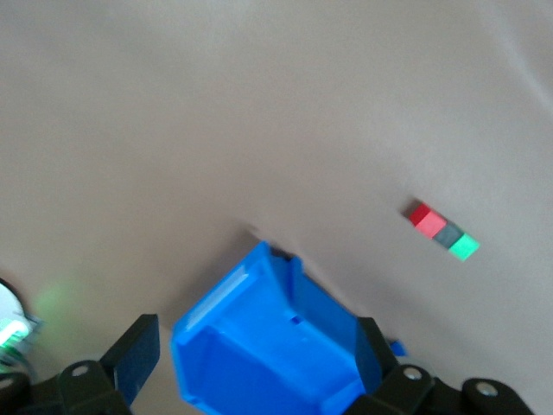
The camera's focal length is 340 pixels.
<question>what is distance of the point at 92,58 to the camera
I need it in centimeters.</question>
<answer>That's 46.0 centimeters.</answer>
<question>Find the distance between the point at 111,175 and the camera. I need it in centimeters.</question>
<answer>52.3 centimeters or so.</answer>
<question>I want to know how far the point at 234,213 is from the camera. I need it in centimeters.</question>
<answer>It's about 53.9 centimeters away.</answer>
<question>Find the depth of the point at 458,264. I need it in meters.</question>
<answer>Estimated at 0.557 meters.</answer>
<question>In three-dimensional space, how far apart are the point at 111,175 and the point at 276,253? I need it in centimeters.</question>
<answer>Best guess: 29.2 centimeters.</answer>
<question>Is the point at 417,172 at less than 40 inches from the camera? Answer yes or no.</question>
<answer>yes</answer>
